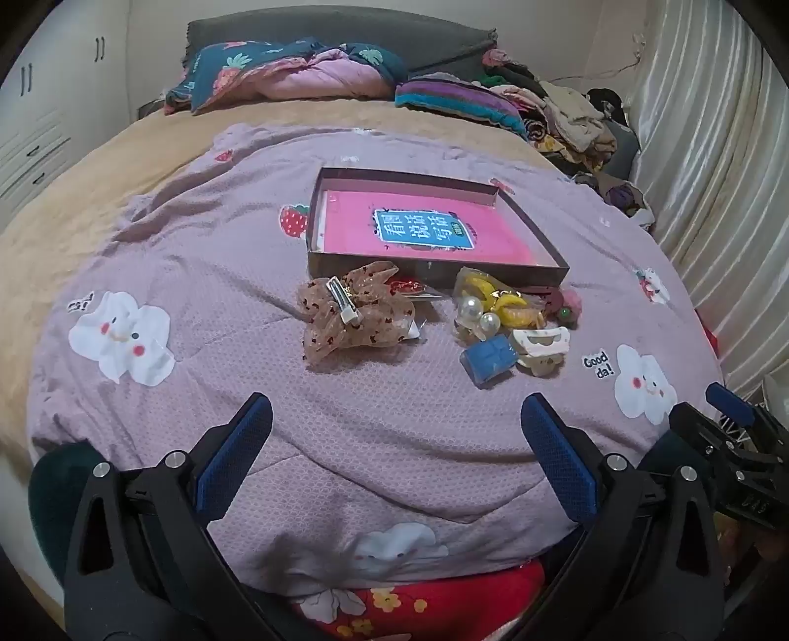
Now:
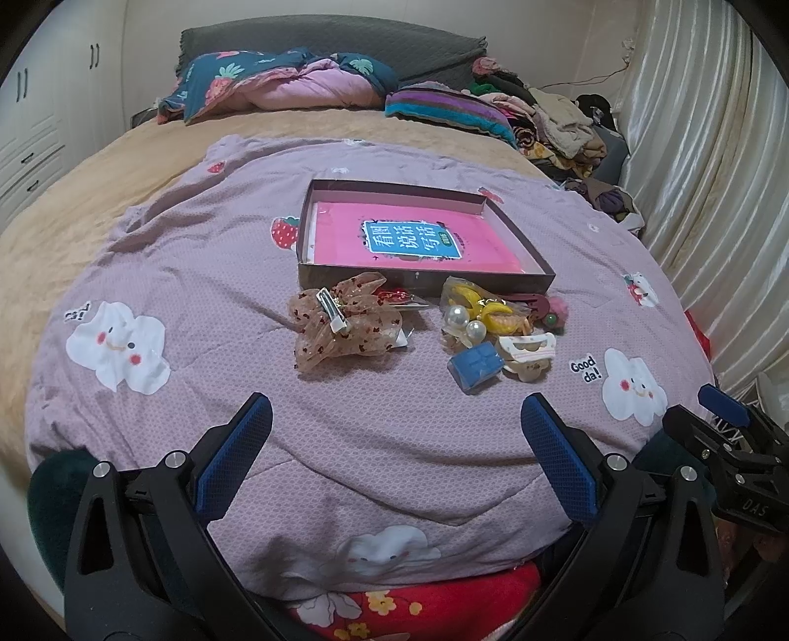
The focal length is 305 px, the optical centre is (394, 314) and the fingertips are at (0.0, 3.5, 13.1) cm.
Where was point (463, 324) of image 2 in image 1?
[476, 316]
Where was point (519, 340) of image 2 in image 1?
[532, 334]
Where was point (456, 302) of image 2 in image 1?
[470, 293]
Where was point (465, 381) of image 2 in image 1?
[478, 375]
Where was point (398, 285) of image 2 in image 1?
[410, 275]
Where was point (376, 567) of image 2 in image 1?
[383, 564]
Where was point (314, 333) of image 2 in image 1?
[323, 324]
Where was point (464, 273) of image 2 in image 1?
[477, 264]
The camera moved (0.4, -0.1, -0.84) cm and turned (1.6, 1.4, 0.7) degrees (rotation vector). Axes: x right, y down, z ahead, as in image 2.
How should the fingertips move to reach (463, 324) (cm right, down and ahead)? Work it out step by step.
Match in image 1: (476, 316)
Lens distortion: small
With the camera's turn undone = (476, 316) rotated by (-1.6, -1.4, -0.7) degrees = (468, 324)
Shift in x = 468 - 463 = 5 px, too small to triangulate
Depth by eye: about 27.8 cm
Right of the camera = (x - centre x) * depth / focal length = (463 - 394) * 27.8 / 305 = 6.3 cm
Down from the camera = (y - centre y) * depth / focal length = (324 - 314) * 27.8 / 305 = 0.9 cm
From the fingertips = (right, down, depth) - fingertips = (6.3, 0.9, 27.8) - (0.0, 3.5, 13.1) = (6.3, -2.6, 14.7) cm
Between the fingers? no
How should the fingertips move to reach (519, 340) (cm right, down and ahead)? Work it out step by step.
Match in image 1: (532, 334)
Lens distortion: small
With the camera's turn undone = (532, 334) rotated by (-1.6, -1.4, -0.7) degrees = (524, 341)
Shift in x = 524 - 519 = 5 px, too small to triangulate
Depth by eye: about 28.1 cm
Right of the camera: about 12.2 cm
Down from the camera: about 2.6 cm
From the fingertips = (right, down, depth) - fingertips = (12.2, 2.6, 28.1) - (0.0, 3.5, 13.1) = (12.2, -0.9, 15.0) cm
Between the fingers? no
